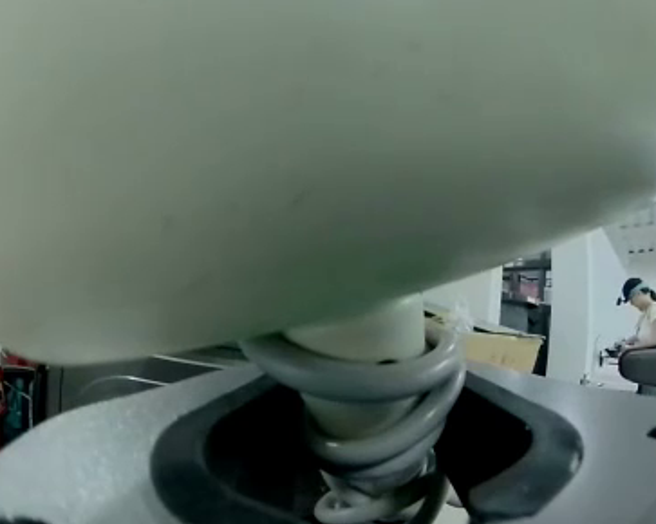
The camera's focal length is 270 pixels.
Pixel (584, 264) vs pixel (492, 335): is the first one nearer the camera?
a: Yes b: No
b: No

What's the as-the-crow-flies distance from pixel (575, 351) to pixel (440, 317)?
a: 2.0 feet b: 4.1 feet
b: 4.1 feet

From the camera, how far is pixel (575, 351)?
a: 4.0 feet b: 7.8 feet
a: 4.0 feet

How far away from the viewer does pixel (481, 295) sit?
a: 5.7 feet b: 3.4 feet
b: 3.4 feet

Tell me: pixel (571, 311) or pixel (440, 317), which is nearer the camera?
a: pixel (440, 317) b: pixel (571, 311)
a: pixel (440, 317)

How far is pixel (579, 261) from me, looking through this camera?
a: 2.5 feet b: 4.2 feet
b: 4.2 feet

